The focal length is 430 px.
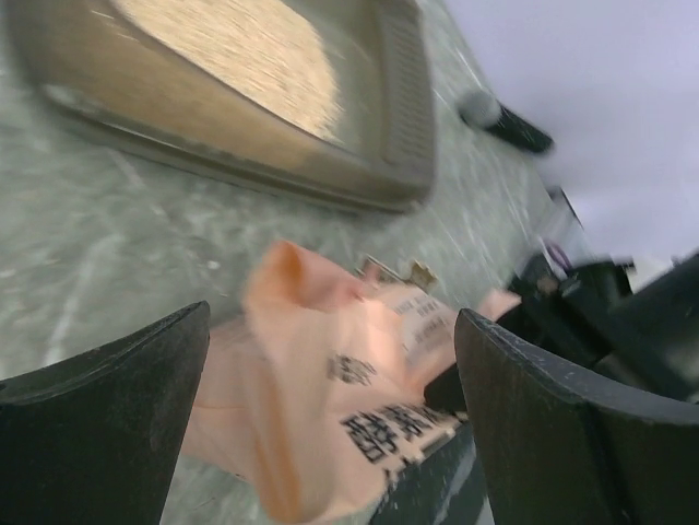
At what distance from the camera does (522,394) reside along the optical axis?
3.56 inches

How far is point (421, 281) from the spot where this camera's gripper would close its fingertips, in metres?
0.320

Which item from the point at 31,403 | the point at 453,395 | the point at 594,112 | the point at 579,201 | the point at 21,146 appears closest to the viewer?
the point at 31,403

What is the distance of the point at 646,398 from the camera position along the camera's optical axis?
7.4cm

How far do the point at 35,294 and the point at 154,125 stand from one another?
126mm

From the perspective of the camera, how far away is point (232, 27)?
0.372 metres

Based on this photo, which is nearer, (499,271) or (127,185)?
(127,185)

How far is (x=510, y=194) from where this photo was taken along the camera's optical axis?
662 millimetres

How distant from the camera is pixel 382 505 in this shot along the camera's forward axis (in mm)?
379

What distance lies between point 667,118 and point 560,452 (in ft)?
2.474

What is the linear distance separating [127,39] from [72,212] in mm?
124

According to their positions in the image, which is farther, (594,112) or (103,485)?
(594,112)

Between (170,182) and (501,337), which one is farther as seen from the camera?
(170,182)

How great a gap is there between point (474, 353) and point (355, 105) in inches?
15.73

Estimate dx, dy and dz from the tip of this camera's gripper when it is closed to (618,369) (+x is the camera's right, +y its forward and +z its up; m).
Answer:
(0.123, 0.034, -0.027)

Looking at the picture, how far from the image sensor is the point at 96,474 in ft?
0.275

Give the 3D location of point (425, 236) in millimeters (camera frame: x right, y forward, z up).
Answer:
(91, 505, 34)

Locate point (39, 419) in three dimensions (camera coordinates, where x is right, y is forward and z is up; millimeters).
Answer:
(-50, 68, -25)

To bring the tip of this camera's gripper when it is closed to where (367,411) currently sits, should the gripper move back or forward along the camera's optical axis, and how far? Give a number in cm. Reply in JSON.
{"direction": "forward", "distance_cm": 4.2}

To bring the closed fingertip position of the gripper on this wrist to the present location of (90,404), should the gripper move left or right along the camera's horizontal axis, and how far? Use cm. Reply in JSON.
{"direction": "left", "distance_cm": 4.4}

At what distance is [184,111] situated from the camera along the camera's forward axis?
256mm

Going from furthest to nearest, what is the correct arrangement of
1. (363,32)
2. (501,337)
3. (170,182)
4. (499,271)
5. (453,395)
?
(499,271) > (363,32) > (170,182) > (453,395) > (501,337)

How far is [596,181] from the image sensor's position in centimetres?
73.5

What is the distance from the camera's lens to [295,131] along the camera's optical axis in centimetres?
29.4

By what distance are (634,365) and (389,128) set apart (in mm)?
287

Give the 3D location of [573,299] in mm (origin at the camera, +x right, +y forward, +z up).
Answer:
(109, 204, -16)

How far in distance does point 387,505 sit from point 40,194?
0.367 meters
